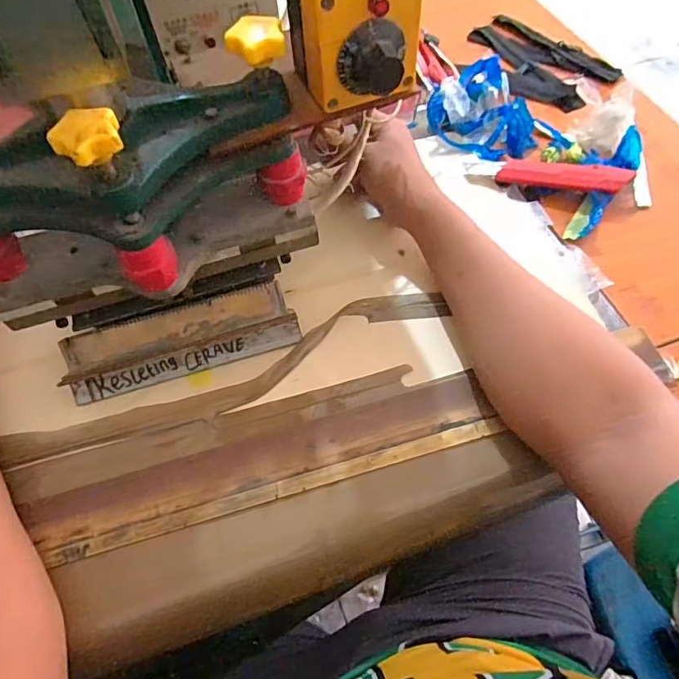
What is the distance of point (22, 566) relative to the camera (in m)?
0.35

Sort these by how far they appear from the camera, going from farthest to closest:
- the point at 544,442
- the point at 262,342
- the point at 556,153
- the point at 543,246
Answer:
the point at 556,153 → the point at 543,246 → the point at 262,342 → the point at 544,442

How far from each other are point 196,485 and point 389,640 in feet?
0.89

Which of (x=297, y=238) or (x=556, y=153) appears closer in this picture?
(x=297, y=238)

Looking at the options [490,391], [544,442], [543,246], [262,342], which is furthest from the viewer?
[543,246]

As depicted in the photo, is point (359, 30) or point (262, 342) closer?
point (359, 30)

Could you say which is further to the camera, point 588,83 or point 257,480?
point 588,83

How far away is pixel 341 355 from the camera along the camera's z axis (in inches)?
17.89

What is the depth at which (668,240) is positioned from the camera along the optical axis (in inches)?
19.99

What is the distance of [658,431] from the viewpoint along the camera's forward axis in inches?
12.55

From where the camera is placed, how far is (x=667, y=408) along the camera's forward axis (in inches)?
12.93

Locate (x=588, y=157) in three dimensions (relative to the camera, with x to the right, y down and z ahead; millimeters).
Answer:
(270, -198, 550)

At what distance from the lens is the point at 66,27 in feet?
0.83

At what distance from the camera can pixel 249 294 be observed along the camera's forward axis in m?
0.44

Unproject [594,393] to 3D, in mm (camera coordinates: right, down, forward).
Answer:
(177, 38, 349)

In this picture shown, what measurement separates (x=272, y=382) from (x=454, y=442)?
163mm

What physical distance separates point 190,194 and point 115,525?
0.855 feet

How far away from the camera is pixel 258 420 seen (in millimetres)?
423

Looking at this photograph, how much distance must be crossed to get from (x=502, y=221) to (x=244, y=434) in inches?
13.91

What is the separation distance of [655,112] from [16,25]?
0.64 meters

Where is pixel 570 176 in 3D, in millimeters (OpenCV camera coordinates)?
(234, -165, 513)

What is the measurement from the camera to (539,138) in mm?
586

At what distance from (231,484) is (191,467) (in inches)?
1.47
